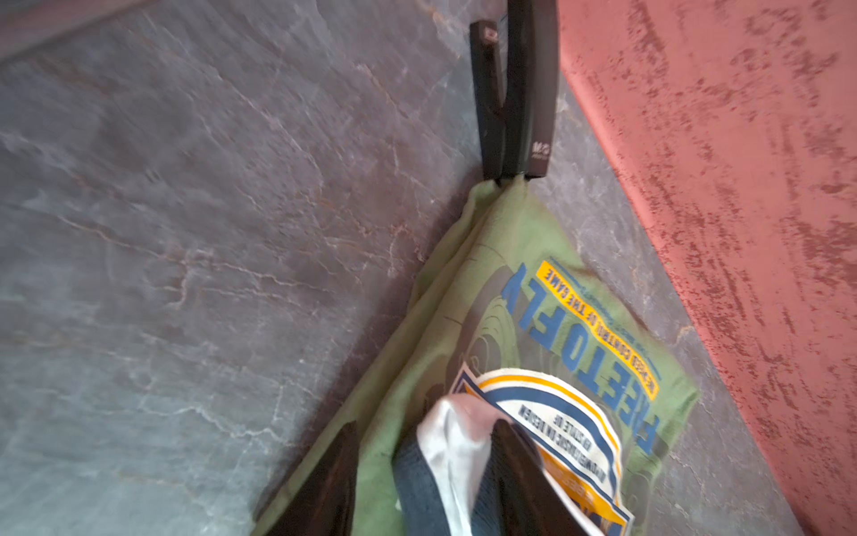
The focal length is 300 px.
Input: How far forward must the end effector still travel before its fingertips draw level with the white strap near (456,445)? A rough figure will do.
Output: It's 1cm.
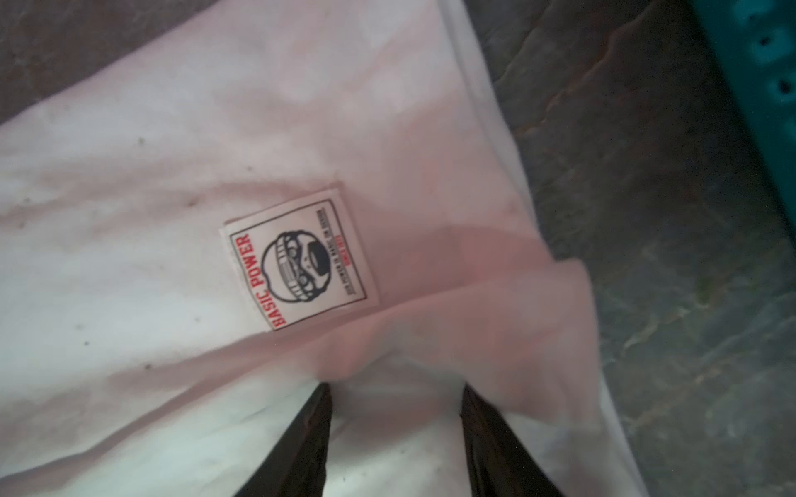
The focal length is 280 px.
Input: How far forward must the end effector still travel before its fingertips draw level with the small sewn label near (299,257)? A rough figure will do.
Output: It's 2cm.
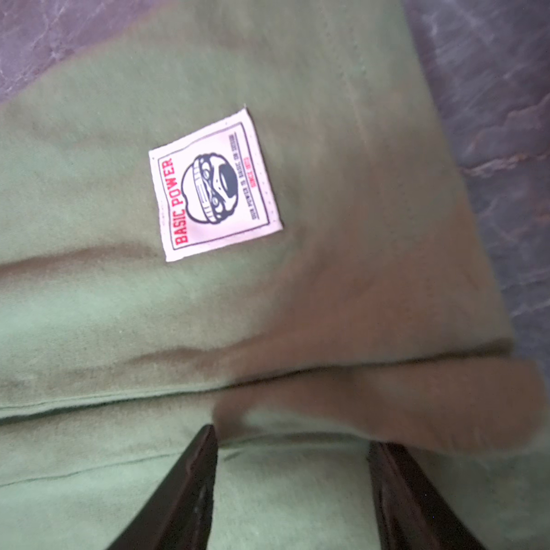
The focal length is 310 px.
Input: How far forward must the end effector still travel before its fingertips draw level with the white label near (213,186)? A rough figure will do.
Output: It's 4cm.
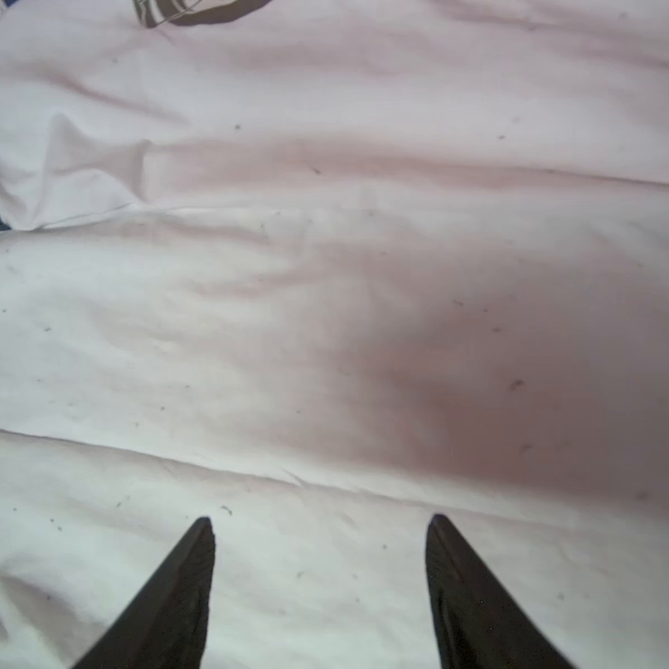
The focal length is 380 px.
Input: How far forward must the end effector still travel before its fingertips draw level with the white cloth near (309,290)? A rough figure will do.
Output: It's 10cm.
